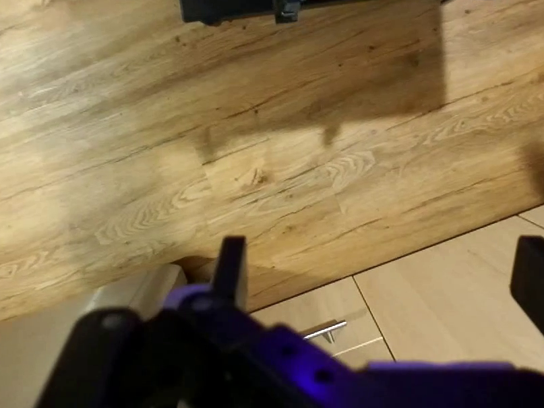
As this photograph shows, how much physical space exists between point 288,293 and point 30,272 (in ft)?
2.036

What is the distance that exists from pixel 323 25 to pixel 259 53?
0.157 meters

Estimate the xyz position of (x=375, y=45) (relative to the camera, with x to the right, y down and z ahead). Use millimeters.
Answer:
(236, -362, 1120)

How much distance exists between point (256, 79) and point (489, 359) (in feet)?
2.435

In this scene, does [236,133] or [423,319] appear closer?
[423,319]

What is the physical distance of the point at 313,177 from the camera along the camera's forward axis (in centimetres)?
118.2

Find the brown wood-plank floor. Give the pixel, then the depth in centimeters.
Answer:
(119,123), 113.2 centimeters

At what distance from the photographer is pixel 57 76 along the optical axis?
3.627 feet

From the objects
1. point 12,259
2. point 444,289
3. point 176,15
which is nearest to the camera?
point 444,289

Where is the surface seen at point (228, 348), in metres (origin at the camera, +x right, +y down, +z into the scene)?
(-0.008, 0.028, 0.095)

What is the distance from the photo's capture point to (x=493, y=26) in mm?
1121

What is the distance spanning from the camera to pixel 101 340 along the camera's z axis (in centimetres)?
10.1

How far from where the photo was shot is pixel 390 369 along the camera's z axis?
0.095 m

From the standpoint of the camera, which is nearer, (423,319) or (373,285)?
(423,319)

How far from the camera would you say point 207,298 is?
0.384 ft

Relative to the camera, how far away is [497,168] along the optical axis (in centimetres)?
120.0

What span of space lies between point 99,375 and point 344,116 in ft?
3.627

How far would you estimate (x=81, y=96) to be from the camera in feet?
3.660
